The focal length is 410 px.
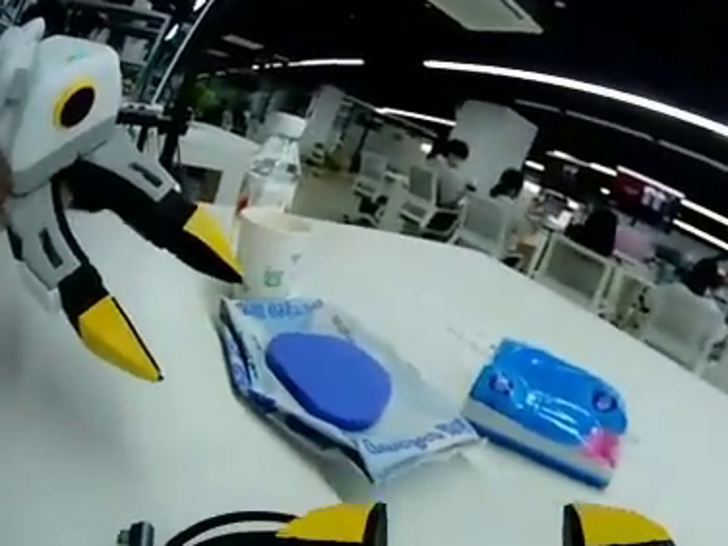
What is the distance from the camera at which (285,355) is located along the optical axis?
0.990ft

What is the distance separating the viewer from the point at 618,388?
1.569 ft

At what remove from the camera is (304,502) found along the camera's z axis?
0.192m

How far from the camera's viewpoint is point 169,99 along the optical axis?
2.526 ft

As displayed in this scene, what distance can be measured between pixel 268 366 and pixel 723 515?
17.04 inches

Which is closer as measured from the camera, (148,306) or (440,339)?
(148,306)

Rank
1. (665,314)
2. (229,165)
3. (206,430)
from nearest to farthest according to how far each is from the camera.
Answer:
(206,430) < (229,165) < (665,314)

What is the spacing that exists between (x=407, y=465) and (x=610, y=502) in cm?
17.6

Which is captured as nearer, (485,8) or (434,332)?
(434,332)

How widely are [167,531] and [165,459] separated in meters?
0.046

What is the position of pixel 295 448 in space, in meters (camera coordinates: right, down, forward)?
(-0.045, 0.102, 0.231)

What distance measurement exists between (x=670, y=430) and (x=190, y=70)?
109.9 cm

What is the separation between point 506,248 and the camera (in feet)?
10.217

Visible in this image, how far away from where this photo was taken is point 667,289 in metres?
2.369

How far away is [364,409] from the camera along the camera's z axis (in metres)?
0.262

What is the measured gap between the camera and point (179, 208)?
0.771 ft

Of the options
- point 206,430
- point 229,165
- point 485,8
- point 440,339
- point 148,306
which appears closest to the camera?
point 206,430

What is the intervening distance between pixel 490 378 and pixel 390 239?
654 millimetres

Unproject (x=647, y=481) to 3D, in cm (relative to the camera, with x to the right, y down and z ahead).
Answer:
(24.8, 18.7, 27.2)

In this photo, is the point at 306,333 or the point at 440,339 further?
the point at 440,339

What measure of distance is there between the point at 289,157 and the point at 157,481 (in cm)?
32.0

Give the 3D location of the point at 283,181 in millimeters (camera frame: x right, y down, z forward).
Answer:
(-83, -92, 403)

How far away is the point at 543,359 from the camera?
301 mm
